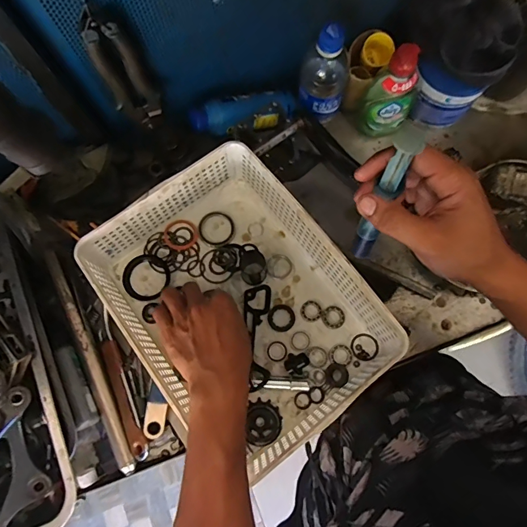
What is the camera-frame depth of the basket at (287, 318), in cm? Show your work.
Edges: (148, 192), (331, 423)
Physical size parallel to the image plane ≈ 35.8 cm
Apparent size = √((331 - 148)² + (423 - 192)²) = 295 px
Focal length ≈ 410 px
Depth = focal length · physical size / apparent size = 410 · 35.8 / 295 = 49.8 cm
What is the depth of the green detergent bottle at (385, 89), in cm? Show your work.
Edges: (415, 44), (369, 136)
Physical size parallel to the image plane ≈ 13.8 cm
Apparent size = √((415 - 369)² + (136 - 44)²) = 103 px
Depth = focal length · physical size / apparent size = 410 · 13.8 / 103 = 54.9 cm
